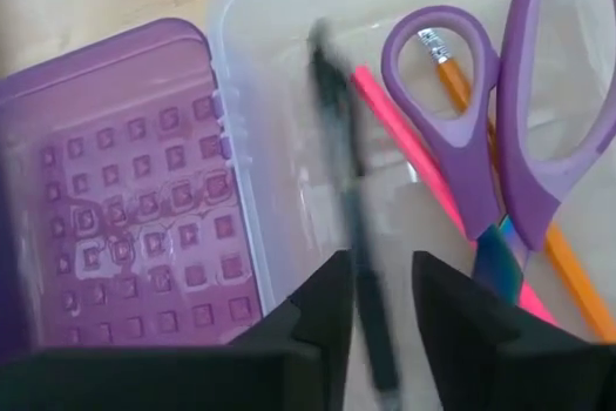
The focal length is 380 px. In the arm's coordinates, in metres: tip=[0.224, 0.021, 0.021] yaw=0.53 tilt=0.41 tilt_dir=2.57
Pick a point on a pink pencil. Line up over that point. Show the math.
Pink pencil: pixel (422, 164)
Going straight down, the gripper lands at: (393, 255)
Error right in the picture ~ 0.012 m
Error up in the picture ~ 0.032 m
Picture right, in the arm's axes = (cos(yaw), sin(yaw)) = (cos(0.53), sin(0.53)) = (0.863, 0.506)
Picture up, in the arm's axes = (-sin(yaw), cos(yaw)) = (-0.506, 0.863)
Move = error right * picture right + error up * picture up = 0.012 * (0.863, 0.506) + 0.032 * (-0.506, 0.863) = (-0.006, 0.034) m
New position = tip + move = (0.224, 0.021) + (-0.006, 0.034) = (0.218, 0.055) m
Distance to move = sqrt((-0.006)**2 + 0.034**2) = 0.035 m
Already lined up (within 0.02 m)? 0.035 >= 0.02, so no
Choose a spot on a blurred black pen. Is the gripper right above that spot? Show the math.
Blurred black pen: pixel (352, 188)
Going straight down, the gripper lands at: (393, 255)
Error right in the picture ~ -0.015 m
Error up in the picture ~ 0.025 m
Picture right, in the arm's axes = (cos(yaw), sin(yaw)) = (cos(0.53), sin(0.53)) = (0.863, 0.506)
Picture up, in the arm's axes = (-sin(yaw), cos(yaw)) = (-0.506, 0.863)
Move = error right * picture right + error up * picture up = -0.015 * (0.863, 0.506) + 0.025 * (-0.506, 0.863) = (-0.026, 0.014) m
New position = tip + move = (0.224, 0.021) + (-0.026, 0.014) = (0.198, 0.035) m
Distance to move = sqrt((-0.026)**2 + 0.014**2) = 0.030 m
Lined up (within 0.02 m)? 0.030 >= 0.02, so no
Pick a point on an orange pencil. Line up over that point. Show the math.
Orange pencil: pixel (563, 253)
Going straight down, the gripper lands at: (393, 255)
Error right in the picture ~ 0.058 m
Error up in the picture ~ 0.002 m
Picture right, in the arm's axes = (cos(yaw), sin(yaw)) = (cos(0.53), sin(0.53)) = (0.863, 0.506)
Picture up, in the arm's axes = (-sin(yaw), cos(yaw)) = (-0.506, 0.863)
Move = error right * picture right + error up * picture up = 0.058 * (0.863, 0.506) + 0.002 * (-0.506, 0.863) = (0.049, 0.031) m
New position = tip + move = (0.224, 0.021) + (0.049, 0.031) = (0.273, 0.052) m
Distance to move = sqrt(0.049**2 + 0.031**2) = 0.058 m
Already lined up (within 0.02 m)? 0.058 >= 0.02, so no
